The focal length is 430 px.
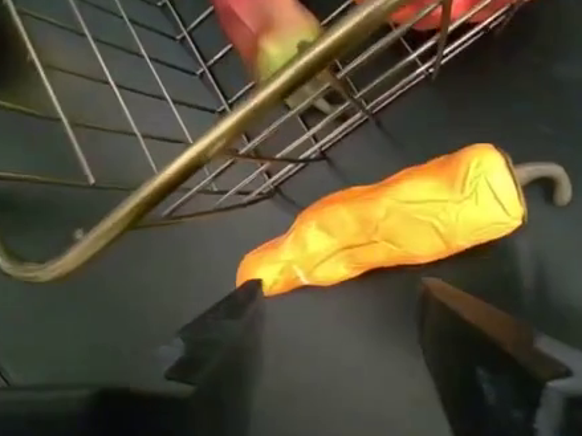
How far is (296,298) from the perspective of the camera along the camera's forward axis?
0.681 feet

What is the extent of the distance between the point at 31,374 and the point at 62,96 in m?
0.182

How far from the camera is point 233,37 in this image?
0.192 m

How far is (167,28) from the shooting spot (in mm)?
250

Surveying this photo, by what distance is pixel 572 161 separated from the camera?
162 millimetres

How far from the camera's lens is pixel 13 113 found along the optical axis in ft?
0.993

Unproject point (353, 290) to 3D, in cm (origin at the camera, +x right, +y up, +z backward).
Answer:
(2.9, -3.4, -19.6)

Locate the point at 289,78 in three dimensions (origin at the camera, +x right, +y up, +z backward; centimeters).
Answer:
(0.0, 2.3, -7.3)

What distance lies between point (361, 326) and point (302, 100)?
10.7cm

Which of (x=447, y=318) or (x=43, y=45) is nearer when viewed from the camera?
(x=447, y=318)

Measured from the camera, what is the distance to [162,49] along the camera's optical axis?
250mm

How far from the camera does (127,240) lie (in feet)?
0.835

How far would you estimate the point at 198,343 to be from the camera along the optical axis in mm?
70

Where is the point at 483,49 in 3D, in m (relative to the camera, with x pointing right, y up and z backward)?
(0.082, 0.071, -0.178)

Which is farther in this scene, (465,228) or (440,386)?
(465,228)

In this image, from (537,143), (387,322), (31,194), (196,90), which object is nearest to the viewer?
(537,143)

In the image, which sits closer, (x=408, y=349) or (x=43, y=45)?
(x=408, y=349)

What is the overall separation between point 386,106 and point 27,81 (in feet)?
0.820

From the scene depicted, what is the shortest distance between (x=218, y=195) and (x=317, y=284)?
0.280ft

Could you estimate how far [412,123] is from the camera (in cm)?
18.9

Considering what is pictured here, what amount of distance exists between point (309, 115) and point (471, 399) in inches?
6.20

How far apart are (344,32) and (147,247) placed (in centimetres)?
20.5

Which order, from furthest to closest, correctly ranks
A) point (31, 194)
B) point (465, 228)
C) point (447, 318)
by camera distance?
point (31, 194) > point (465, 228) > point (447, 318)
